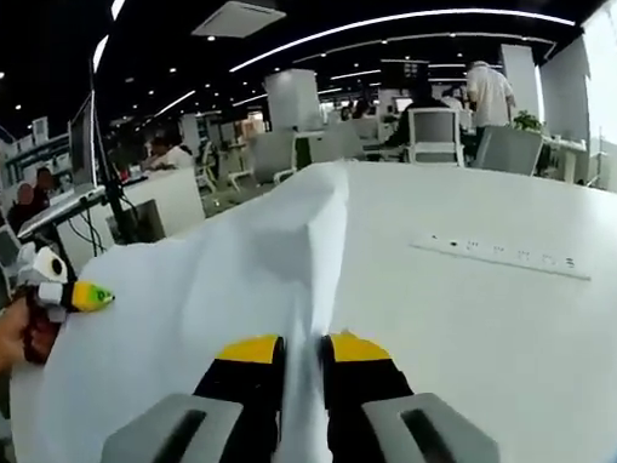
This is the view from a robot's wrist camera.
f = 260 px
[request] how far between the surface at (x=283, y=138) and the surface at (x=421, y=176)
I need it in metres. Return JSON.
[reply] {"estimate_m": 1.79}
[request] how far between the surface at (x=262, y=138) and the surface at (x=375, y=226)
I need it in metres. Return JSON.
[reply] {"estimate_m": 2.20}
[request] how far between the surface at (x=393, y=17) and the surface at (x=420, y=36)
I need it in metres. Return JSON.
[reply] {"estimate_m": 1.51}
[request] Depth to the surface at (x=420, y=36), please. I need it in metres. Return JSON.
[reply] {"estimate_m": 3.63}
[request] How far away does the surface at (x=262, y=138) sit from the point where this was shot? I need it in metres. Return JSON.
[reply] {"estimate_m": 2.36}
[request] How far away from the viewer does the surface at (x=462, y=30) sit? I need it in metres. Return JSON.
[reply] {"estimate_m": 3.00}
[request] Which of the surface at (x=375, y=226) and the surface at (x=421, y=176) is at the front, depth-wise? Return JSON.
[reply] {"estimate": "surface at (x=375, y=226)"}
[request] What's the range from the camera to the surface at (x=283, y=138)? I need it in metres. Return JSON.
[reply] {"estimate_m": 2.25}
